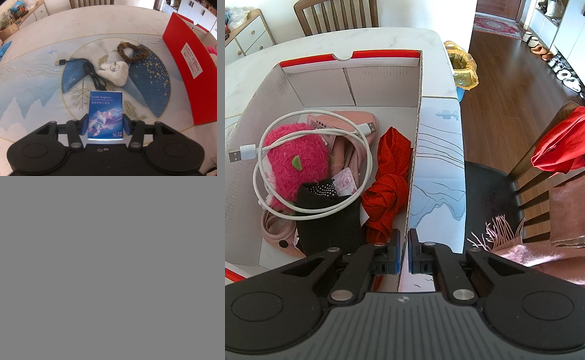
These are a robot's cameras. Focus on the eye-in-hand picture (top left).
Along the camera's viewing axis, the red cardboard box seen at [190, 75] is 177 millimetres out.
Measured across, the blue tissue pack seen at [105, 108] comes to 50 millimetres.
